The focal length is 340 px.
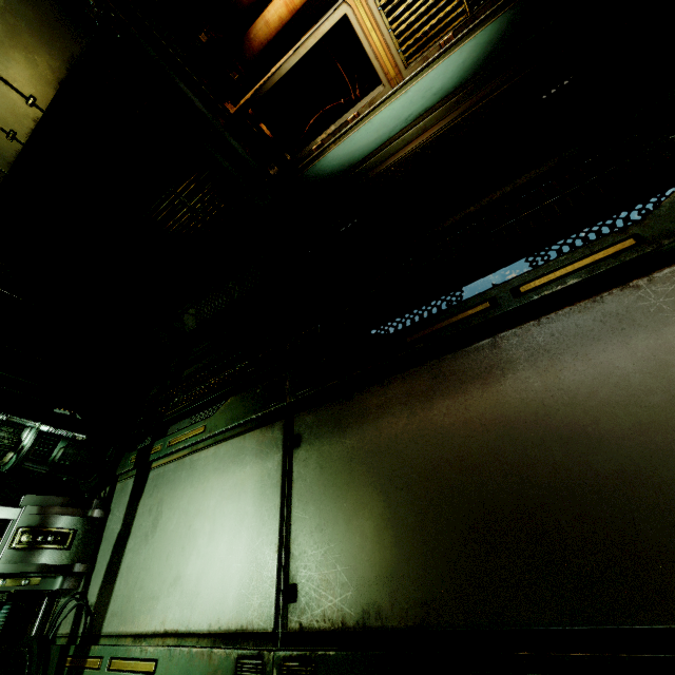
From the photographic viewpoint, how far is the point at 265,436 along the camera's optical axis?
2.84m

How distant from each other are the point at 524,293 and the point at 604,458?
3.14ft

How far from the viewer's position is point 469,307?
2.19m

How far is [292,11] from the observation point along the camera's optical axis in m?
3.05

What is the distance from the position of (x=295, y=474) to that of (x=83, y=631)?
2.59m

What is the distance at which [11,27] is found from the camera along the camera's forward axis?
3.00 metres

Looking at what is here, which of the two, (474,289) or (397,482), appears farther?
(474,289)

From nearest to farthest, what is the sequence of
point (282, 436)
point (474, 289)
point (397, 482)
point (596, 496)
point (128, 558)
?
point (596, 496), point (397, 482), point (282, 436), point (128, 558), point (474, 289)

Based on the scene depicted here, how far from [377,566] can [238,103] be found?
4402 mm

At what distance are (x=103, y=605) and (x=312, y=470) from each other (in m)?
2.51

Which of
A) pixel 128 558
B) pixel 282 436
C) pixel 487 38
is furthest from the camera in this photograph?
pixel 128 558

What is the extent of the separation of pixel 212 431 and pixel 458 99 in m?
3.65

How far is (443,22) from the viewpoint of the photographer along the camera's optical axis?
312 centimetres

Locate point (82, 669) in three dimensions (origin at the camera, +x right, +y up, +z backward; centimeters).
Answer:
(-206, -268, -273)

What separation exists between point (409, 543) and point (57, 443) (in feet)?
13.2

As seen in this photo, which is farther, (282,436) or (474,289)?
(474,289)

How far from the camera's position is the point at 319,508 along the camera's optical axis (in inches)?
86.2

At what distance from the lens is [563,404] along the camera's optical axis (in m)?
1.65

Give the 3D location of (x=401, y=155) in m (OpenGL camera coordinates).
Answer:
(0.58, 1.64, -3.04)

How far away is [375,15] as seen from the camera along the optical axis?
10.00 ft

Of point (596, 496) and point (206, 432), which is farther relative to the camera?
point (206, 432)

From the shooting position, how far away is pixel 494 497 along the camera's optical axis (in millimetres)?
1640

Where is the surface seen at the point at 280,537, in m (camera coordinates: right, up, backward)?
(-0.39, -1.34, -2.26)
